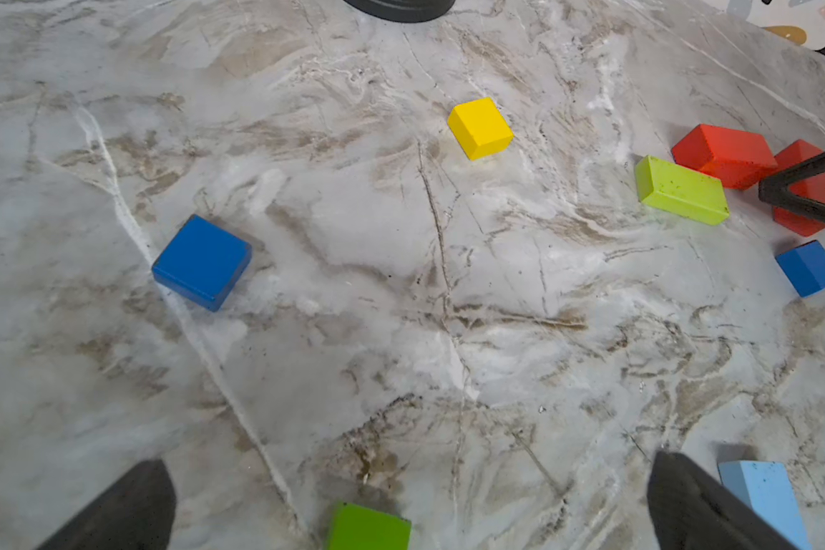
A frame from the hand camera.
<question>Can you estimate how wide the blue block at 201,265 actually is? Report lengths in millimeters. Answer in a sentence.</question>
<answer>The width of the blue block at 201,265 is 33 millimeters.</answer>
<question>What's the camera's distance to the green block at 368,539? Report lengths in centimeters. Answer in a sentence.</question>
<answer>The green block at 368,539 appears at a camera distance of 18.2 centimeters.</answer>
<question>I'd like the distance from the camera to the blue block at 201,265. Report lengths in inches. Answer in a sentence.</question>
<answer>The depth of the blue block at 201,265 is 8.3 inches.</answer>
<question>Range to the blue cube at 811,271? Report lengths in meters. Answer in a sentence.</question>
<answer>The range from the camera to the blue cube at 811,271 is 0.327 meters.</answer>
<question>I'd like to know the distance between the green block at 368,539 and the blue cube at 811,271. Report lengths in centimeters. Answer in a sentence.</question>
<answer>From the green block at 368,539 to the blue cube at 811,271 it is 33.0 centimeters.</answer>
